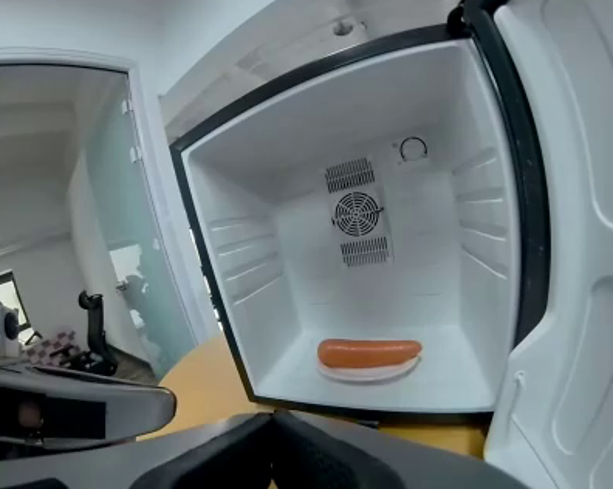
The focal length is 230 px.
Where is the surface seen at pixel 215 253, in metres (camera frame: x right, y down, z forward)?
(-0.133, 0.010, 0.330)

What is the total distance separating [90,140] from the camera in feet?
4.713

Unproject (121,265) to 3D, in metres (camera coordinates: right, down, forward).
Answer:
(-1.450, 0.106, 1.518)

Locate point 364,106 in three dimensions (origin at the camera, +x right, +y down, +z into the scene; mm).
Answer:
(78, -184, 299)

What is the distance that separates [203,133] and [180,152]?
51 millimetres

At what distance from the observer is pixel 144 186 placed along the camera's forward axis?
1177mm

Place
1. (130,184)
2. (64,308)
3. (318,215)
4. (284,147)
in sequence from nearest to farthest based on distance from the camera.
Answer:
(284,147), (318,215), (130,184), (64,308)

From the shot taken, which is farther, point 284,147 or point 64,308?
point 64,308

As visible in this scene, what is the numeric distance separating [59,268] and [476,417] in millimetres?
4300

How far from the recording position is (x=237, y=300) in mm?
352

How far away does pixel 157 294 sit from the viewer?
1341mm

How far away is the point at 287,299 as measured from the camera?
496 millimetres

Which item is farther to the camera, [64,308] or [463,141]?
[64,308]

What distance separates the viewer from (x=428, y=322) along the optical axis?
423mm

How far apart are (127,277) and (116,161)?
871 mm

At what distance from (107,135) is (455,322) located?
2120 millimetres

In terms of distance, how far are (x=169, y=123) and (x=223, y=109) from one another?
169.0 centimetres

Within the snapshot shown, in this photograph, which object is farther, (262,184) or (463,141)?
(262,184)

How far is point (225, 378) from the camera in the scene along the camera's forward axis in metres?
0.477

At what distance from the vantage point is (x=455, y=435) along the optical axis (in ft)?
0.749

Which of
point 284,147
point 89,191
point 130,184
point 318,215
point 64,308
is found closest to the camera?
point 284,147

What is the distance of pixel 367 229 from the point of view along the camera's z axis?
445 millimetres

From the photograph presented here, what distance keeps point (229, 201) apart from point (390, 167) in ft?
0.934
